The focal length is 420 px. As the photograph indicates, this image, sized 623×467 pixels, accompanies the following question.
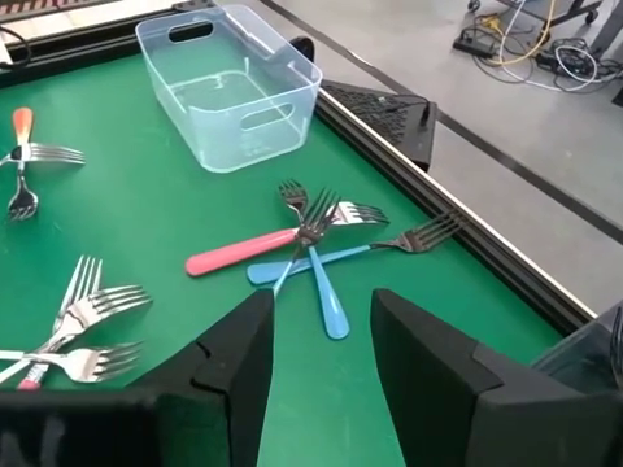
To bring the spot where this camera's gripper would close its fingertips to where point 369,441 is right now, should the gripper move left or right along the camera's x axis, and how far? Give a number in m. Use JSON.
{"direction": "right", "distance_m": 0.036}

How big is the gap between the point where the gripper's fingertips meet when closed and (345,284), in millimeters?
260

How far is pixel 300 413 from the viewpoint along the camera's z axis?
29.4cm

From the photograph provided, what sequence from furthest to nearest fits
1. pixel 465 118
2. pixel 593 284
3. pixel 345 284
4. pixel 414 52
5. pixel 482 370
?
pixel 414 52
pixel 465 118
pixel 593 284
pixel 345 284
pixel 482 370

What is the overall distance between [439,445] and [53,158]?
464 mm

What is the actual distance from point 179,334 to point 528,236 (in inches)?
63.11

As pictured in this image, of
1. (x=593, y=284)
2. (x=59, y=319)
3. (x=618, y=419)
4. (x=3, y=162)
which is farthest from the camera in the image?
(x=593, y=284)

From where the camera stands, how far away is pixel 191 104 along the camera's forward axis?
504mm

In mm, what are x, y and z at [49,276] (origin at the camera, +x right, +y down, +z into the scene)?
(-220, 37, 338)

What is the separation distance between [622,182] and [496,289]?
1.945 metres

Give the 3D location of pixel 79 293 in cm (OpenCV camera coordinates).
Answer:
(-18.9, 4.9, 33.0)

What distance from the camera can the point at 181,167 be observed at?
43.7 centimetres

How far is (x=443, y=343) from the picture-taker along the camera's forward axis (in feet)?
0.251

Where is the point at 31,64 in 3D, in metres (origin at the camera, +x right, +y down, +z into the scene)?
(-0.356, -0.215, 0.510)

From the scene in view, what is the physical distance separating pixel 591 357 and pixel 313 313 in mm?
194

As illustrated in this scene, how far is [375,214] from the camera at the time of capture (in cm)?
41.3

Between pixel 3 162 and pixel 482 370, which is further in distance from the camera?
pixel 3 162

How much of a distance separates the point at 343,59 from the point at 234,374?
101.36 inches

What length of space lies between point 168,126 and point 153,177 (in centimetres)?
8.6

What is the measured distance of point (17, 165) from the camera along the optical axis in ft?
1.349

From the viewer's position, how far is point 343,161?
0.469 metres

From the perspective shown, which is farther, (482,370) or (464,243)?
(464,243)

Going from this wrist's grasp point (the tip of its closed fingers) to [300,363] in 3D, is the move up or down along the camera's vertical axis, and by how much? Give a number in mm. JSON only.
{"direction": "down", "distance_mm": 79}

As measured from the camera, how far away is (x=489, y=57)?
2563 millimetres

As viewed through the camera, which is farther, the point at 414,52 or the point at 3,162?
the point at 414,52

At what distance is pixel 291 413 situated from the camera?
294 mm

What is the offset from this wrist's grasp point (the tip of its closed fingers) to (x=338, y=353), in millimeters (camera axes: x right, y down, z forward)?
(17, 73, 216)
